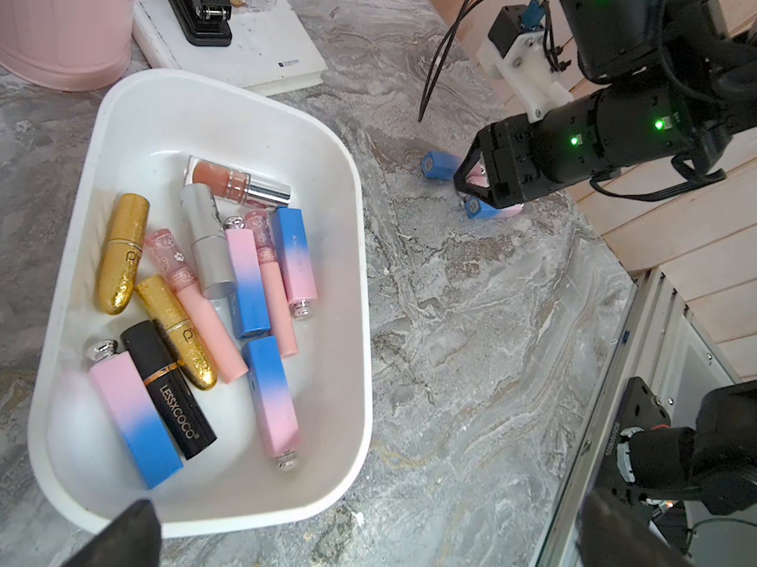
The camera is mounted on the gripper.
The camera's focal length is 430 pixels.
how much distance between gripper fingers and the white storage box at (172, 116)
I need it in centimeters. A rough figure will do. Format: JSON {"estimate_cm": 27}
